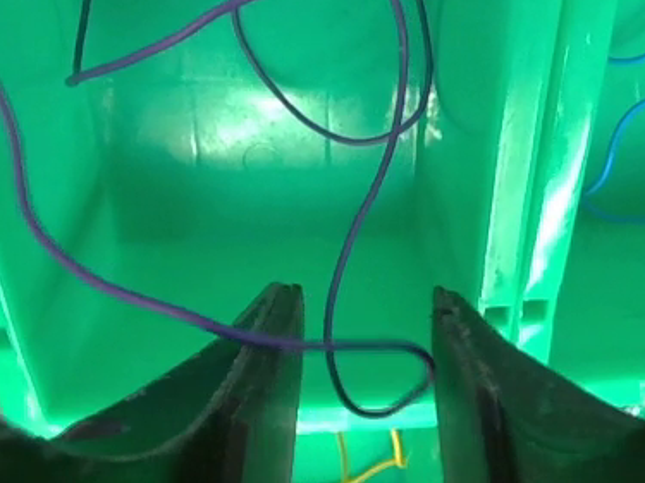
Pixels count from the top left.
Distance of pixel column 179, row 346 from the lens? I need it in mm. Around 186 mm.
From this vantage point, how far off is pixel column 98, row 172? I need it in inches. Depth: 8.2 in.
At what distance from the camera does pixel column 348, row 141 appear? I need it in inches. The depth is 8.3 in.
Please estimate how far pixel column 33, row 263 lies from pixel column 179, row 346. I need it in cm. Approximately 4.5 cm.
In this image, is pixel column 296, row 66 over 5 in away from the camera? yes
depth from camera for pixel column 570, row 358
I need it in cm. The camera is 17.6 cm from pixel column 570, row 358.
